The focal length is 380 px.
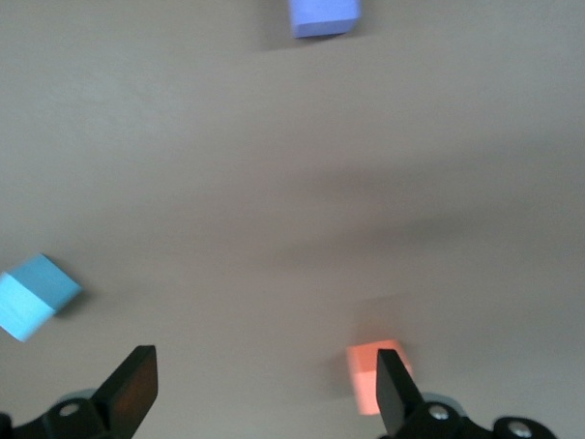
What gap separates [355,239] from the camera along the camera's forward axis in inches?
18.26

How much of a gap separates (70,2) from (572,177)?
0.605m

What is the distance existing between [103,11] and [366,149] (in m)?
0.319

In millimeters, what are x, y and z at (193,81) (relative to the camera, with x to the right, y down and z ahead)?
(-108, -151, 410)

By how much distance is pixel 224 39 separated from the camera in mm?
399

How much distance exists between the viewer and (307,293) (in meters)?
0.481

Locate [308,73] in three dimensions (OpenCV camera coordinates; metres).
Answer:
(0.018, -0.161, 0.412)

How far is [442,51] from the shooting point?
41.1 cm

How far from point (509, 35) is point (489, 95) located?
0.065m

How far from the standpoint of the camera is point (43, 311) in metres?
0.415

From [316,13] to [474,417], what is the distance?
57.7 centimetres

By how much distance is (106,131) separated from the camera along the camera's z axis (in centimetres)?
41.9

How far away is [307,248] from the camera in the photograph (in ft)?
1.525

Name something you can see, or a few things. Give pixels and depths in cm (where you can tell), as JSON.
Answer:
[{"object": "blue block", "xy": [26, 295], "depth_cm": 41.0}, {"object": "purple block", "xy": [321, 9], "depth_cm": 34.5}, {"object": "orange block", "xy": [371, 375]}]

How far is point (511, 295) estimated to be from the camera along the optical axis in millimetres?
493

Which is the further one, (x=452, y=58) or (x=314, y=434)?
(x=314, y=434)

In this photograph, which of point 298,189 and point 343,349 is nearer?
point 298,189

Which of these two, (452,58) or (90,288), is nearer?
(452,58)
